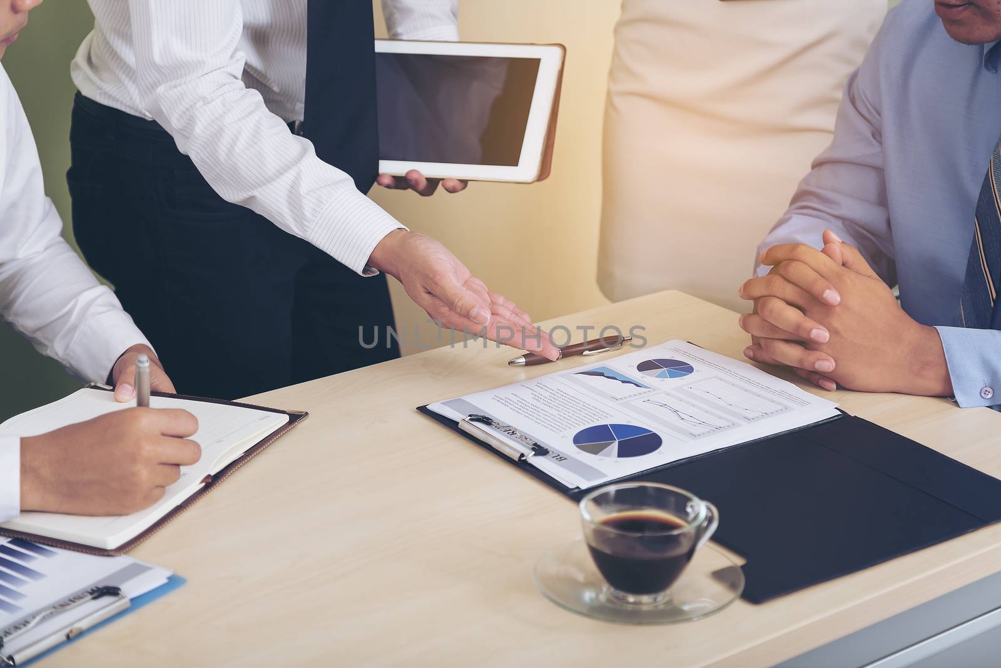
**Question:** How far off is the tablet computer from whoever took this picture (metres)?
**Answer:** 1.70 metres.

**Question:** Please determine how far apart the tablet computer at [468, 109] and the black pen at [574, 350] are. In metres, please.
**Answer:** 0.42 metres.

**Question:** how far apart the glass coffee cup at [644, 537] and pixel [188, 526]
In metres, please.
**Answer:** 0.35 metres.

